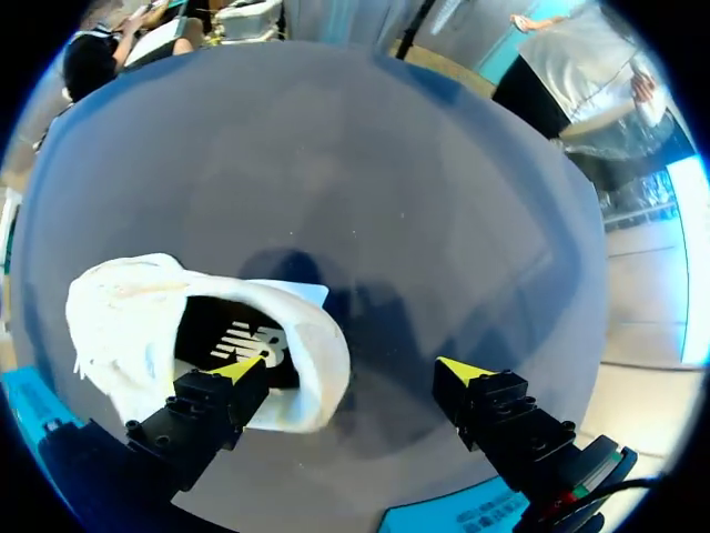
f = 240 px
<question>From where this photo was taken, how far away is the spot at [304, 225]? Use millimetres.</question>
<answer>I'd estimate 200 millimetres.</answer>
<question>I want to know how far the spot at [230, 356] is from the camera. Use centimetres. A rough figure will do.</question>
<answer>14 centimetres from the camera.</answer>
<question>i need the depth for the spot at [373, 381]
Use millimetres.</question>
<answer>About 200 millimetres from the camera.</answer>
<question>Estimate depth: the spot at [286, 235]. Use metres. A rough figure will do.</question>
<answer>About 0.20 metres.</answer>
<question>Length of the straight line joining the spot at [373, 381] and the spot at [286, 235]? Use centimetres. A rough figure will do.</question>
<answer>roughly 15 centimetres</answer>
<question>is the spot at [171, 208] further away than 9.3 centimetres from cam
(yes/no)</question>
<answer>yes</answer>
